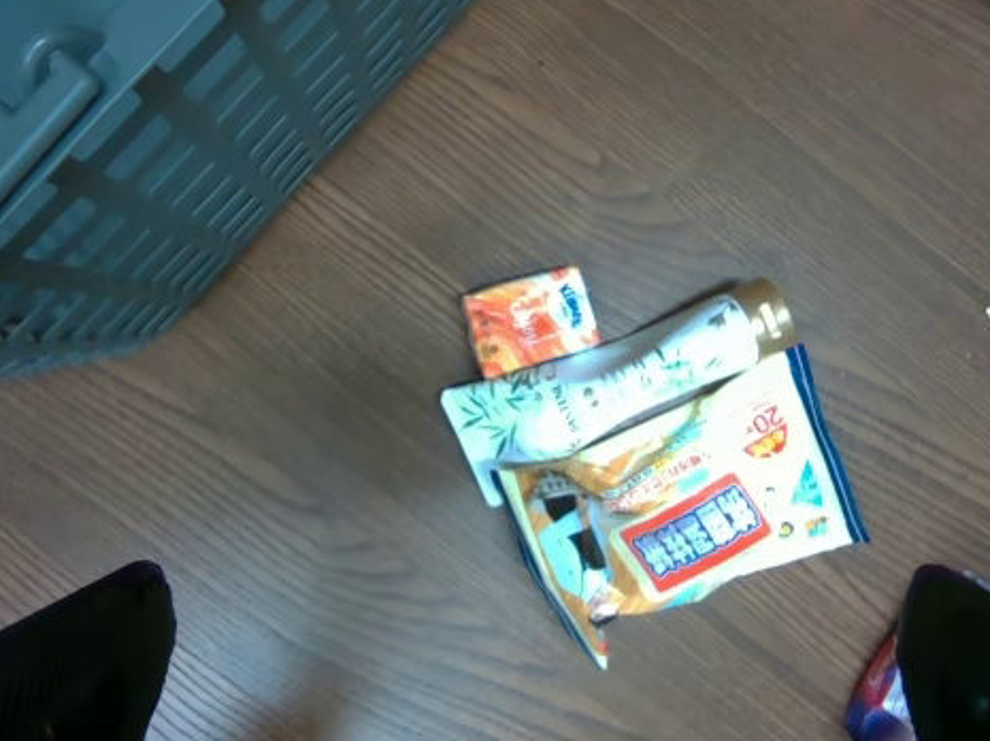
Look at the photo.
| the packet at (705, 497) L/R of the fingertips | right |
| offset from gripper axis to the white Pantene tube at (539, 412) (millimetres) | right: 7, down: 136 |
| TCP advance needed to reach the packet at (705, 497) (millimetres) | 268 |
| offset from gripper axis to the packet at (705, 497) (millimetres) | right: 108, down: 186 |
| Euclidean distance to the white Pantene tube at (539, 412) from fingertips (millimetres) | 314 |
